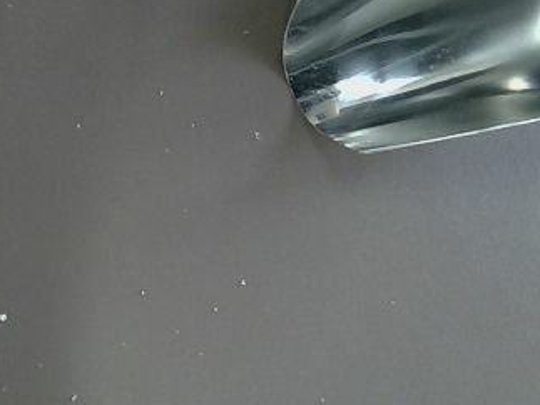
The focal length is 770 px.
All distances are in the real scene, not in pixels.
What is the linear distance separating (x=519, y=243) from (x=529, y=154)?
0.039m

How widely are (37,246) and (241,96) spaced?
0.353 ft

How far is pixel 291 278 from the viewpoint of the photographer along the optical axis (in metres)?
0.336

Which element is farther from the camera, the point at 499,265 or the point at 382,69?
the point at 499,265

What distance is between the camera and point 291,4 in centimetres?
32.7

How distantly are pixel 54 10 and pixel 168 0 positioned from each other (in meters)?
0.048

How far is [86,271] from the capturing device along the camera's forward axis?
0.324m

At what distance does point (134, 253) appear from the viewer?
326 millimetres

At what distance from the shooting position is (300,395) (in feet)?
1.118

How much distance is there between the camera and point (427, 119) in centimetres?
32.1

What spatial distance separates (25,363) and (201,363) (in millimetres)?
75

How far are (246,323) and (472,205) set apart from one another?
0.110 meters

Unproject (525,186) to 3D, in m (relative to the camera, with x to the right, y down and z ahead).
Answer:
(0.110, -0.007, 0.348)

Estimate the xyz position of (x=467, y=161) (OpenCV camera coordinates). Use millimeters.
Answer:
(85, -18, 343)

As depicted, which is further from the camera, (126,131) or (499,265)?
(499,265)

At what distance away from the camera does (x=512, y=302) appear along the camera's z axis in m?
0.351

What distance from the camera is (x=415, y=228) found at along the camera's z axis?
1.123ft

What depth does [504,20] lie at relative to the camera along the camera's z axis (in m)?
0.313

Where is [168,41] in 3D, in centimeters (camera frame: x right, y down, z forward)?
(-4.3, -6.8, 32.1)

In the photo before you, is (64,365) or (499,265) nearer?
(64,365)
